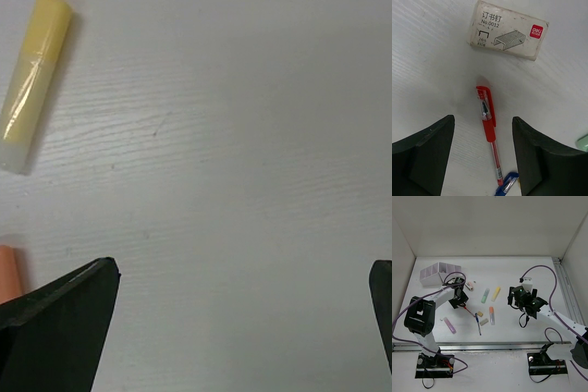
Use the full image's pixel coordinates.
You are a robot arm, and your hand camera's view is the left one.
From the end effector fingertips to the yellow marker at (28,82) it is 214 mm.
